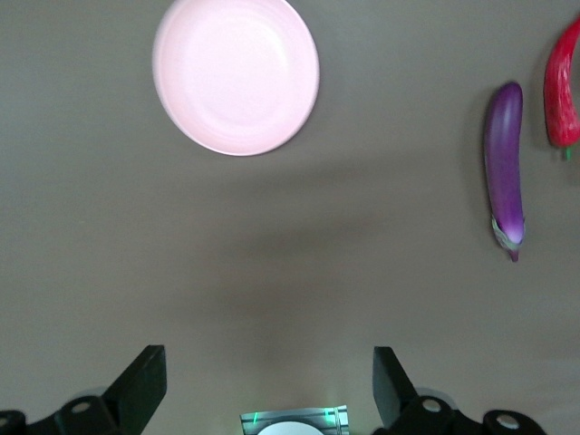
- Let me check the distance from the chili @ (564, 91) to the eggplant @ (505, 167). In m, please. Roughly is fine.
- Straight line: 0.11 m.
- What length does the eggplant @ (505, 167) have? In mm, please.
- 224 mm.
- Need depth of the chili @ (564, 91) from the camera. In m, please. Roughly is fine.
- Maybe 0.43 m.
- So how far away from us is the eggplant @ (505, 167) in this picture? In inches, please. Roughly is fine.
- 18 in.
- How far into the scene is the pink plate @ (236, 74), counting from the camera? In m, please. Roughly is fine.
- Roughly 0.43 m.
